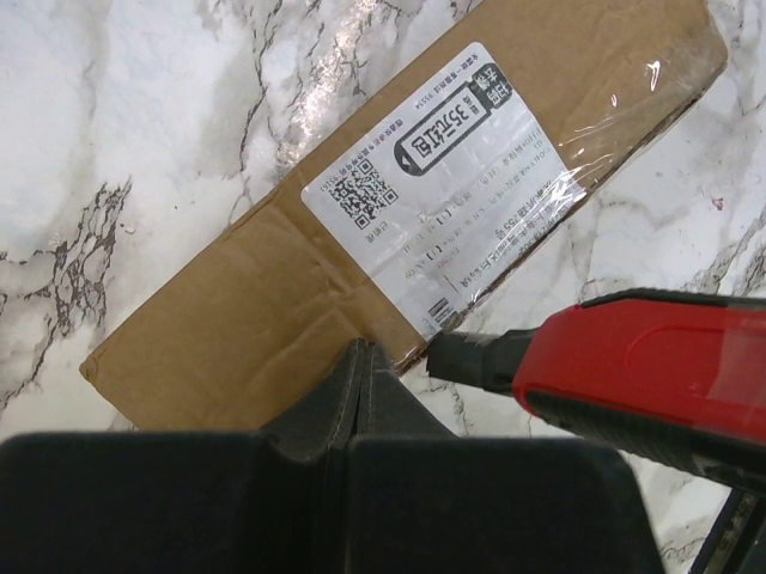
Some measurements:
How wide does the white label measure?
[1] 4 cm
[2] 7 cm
[2] 7 cm
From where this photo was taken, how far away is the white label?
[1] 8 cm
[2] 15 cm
[2] 15 cm
